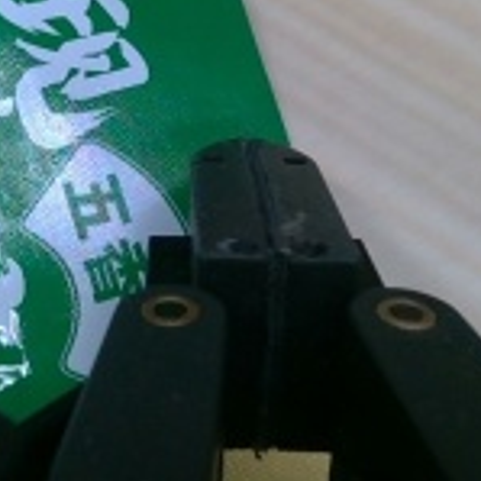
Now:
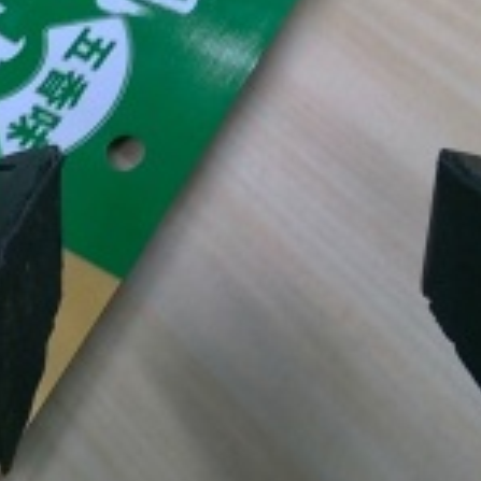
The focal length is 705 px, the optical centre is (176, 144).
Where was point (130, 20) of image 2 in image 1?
moved
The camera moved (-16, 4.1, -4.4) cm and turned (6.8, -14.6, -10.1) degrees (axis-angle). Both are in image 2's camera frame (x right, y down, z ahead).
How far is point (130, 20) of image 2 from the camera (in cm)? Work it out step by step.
Same point in image 1: it moved, so can't triangulate
Estimated depth ≈ 15.4 cm
